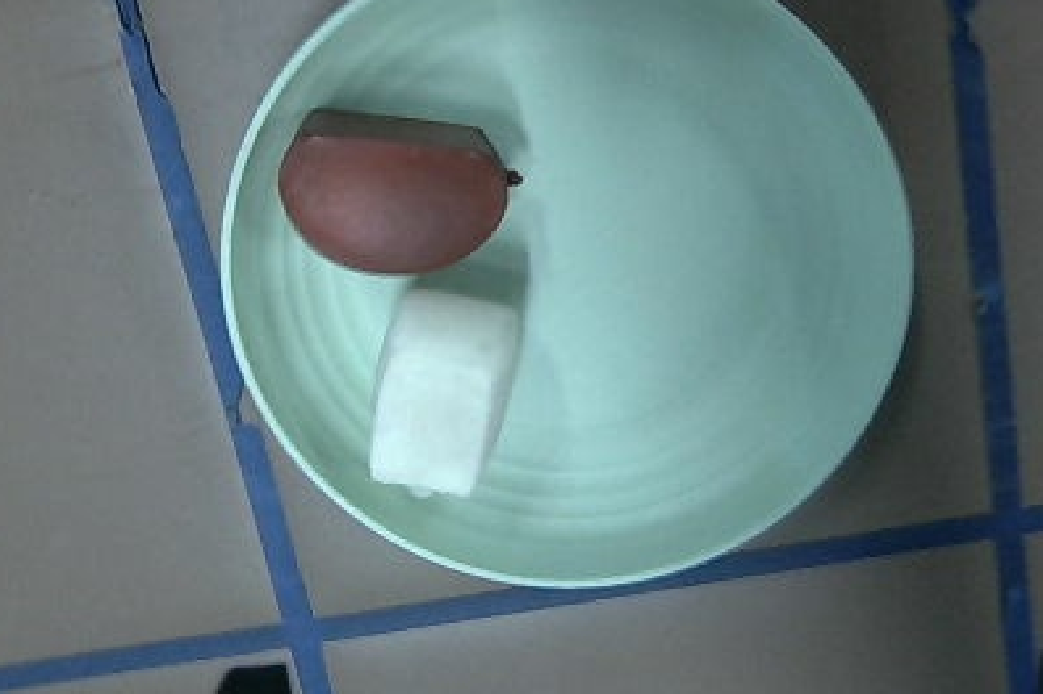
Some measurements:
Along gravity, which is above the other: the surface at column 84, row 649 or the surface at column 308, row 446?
surface at column 308, row 446
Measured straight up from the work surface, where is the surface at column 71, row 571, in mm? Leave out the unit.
0
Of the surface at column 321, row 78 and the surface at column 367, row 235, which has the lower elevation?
surface at column 321, row 78
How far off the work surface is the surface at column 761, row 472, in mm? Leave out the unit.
27
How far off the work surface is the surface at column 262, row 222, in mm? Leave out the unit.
19
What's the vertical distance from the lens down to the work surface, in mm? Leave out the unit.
370
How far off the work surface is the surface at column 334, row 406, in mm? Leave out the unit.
24
